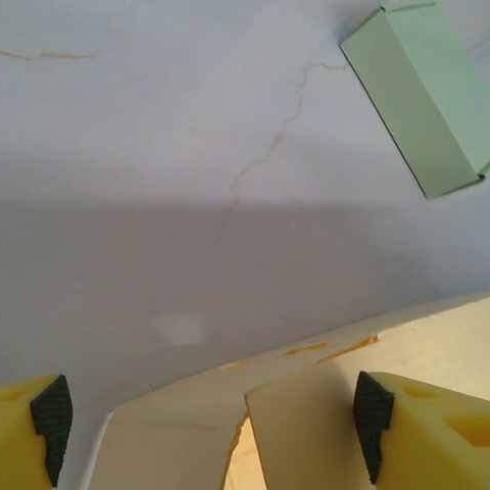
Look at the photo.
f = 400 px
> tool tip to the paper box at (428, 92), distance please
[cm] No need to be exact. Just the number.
30
